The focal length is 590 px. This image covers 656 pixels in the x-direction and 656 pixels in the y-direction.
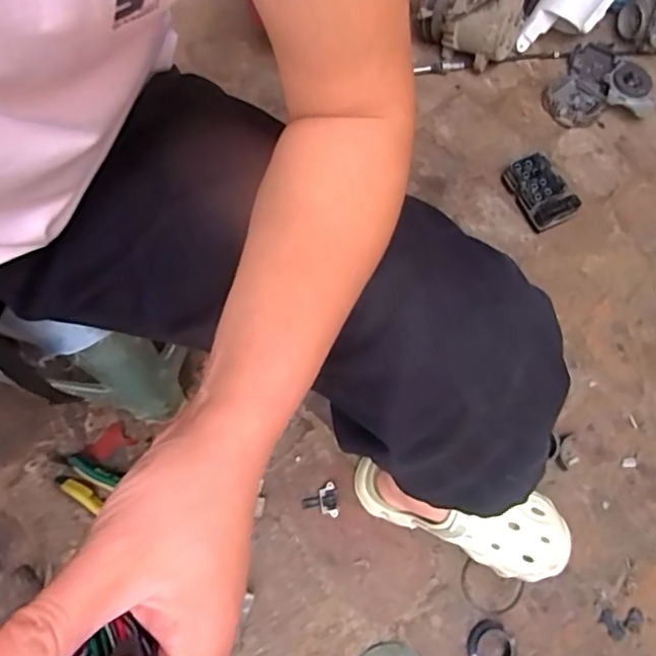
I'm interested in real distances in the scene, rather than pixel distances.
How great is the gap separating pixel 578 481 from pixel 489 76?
2.405 ft

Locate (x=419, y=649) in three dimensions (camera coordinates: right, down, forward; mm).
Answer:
(112, 384, 724)

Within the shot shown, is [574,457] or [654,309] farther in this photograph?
[654,309]

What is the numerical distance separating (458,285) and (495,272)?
30 mm

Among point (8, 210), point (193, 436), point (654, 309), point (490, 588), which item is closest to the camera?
point (193, 436)

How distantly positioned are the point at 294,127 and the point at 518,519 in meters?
0.547

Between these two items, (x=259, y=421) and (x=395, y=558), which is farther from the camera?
(x=395, y=558)

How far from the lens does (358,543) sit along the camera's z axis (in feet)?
2.503

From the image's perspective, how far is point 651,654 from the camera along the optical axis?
72.2cm

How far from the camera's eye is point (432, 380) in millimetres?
327

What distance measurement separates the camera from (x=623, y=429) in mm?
825

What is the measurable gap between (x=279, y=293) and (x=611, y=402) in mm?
728

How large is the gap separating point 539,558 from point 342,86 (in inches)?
22.90

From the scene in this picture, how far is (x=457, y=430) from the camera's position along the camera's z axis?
13.40 inches

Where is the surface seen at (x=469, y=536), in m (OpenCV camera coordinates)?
(0.163, 0.237, 0.676)

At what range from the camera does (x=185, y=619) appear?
0.211 m

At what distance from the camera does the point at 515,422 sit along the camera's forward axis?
355 millimetres

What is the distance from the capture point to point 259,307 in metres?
0.277

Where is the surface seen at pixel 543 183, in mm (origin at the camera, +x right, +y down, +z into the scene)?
(351, -235, 913)

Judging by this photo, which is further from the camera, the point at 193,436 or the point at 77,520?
the point at 77,520

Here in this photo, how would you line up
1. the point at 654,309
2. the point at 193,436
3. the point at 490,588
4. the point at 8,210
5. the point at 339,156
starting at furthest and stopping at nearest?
the point at 654,309
the point at 490,588
the point at 8,210
the point at 339,156
the point at 193,436

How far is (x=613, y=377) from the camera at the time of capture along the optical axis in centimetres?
85.4

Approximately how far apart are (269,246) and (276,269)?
19mm
